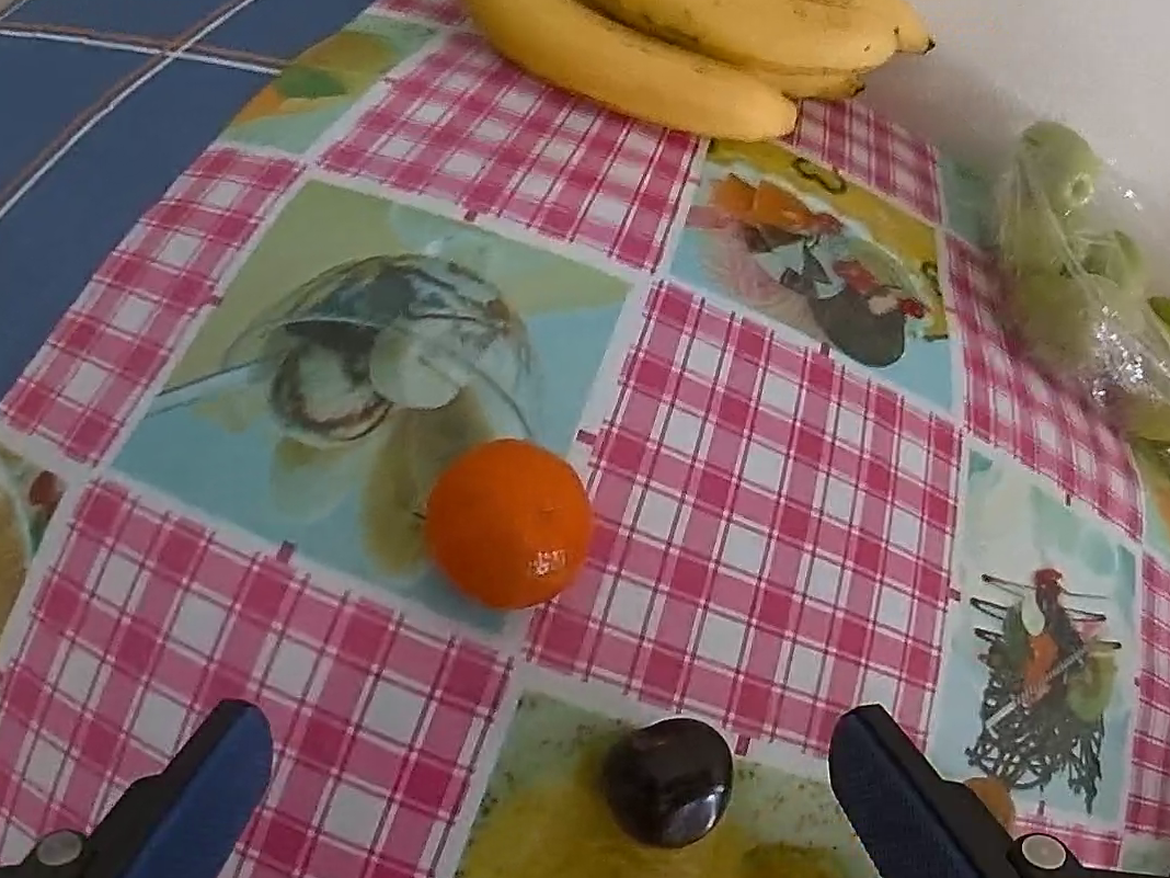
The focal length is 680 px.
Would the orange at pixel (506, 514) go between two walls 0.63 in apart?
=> no
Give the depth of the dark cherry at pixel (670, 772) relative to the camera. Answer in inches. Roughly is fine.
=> 5 in
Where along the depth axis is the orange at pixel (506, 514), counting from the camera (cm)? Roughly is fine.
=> 14 cm
